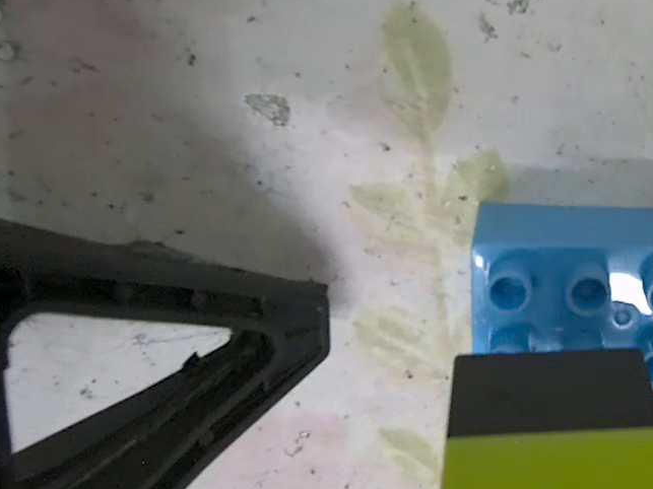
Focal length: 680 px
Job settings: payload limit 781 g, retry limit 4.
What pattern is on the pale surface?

faded green leaves

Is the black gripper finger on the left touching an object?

No, it isn't touching any object.

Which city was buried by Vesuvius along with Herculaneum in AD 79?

Pompeii

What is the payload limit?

781 g

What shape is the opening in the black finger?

roughly triangular

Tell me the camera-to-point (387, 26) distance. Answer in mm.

about 142 mm

